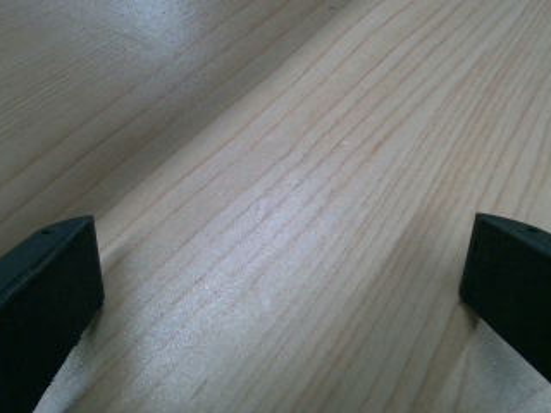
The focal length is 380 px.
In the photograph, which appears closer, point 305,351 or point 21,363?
point 21,363

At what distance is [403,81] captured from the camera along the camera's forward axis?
156mm

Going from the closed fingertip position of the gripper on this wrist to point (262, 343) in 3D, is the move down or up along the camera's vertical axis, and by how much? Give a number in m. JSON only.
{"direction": "down", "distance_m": 0.031}

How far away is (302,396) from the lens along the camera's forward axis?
0.099 m

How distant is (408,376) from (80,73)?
15.6 centimetres

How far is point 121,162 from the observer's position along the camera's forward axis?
12.6 centimetres

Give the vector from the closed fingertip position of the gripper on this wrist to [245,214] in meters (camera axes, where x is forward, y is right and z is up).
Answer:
(0.008, -0.009, 0.005)

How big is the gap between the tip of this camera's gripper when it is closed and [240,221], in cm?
1.3

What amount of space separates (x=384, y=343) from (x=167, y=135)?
9.8 cm

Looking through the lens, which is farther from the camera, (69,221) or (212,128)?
(212,128)

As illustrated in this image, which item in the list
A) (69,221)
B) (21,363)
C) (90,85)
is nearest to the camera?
(21,363)

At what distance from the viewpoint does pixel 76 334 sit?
76 mm

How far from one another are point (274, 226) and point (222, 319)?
0.033m

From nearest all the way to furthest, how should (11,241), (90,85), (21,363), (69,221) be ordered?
(21,363), (69,221), (11,241), (90,85)

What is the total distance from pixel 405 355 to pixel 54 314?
9.0 centimetres

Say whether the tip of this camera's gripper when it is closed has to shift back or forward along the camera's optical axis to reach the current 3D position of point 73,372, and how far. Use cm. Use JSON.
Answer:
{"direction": "back", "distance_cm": 3.1}

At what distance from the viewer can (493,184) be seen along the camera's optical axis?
13.7cm

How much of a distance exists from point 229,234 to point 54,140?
0.074 metres

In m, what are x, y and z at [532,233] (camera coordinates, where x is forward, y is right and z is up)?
(0.077, 0.050, -0.005)

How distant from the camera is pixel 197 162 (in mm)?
128

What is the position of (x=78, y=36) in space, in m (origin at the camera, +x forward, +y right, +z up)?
(0.151, -0.084, 0.072)

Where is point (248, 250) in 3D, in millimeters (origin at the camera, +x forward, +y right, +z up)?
(116, -9, -14)

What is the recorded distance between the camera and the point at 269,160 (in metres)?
0.132

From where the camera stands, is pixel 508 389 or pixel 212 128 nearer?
pixel 508 389

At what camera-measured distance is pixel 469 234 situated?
12.7 cm

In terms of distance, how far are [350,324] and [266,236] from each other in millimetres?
36

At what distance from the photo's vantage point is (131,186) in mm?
122
